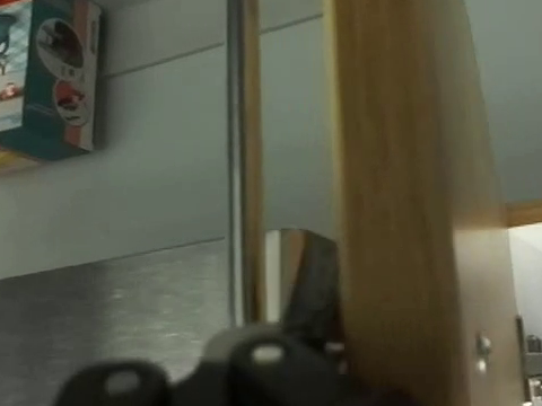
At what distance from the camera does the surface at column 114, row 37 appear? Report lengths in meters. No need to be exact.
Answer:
1.30 meters from the camera.
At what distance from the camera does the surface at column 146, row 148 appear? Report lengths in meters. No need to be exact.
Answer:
1.22 meters from the camera.
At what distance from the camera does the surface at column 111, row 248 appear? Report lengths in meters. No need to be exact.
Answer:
1.22 meters from the camera.
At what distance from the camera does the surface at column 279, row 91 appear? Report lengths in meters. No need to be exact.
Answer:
1.11 meters from the camera.
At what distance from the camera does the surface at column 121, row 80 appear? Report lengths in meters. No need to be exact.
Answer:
1.28 meters from the camera.
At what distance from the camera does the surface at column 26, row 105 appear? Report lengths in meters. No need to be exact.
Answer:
1.15 meters from the camera.
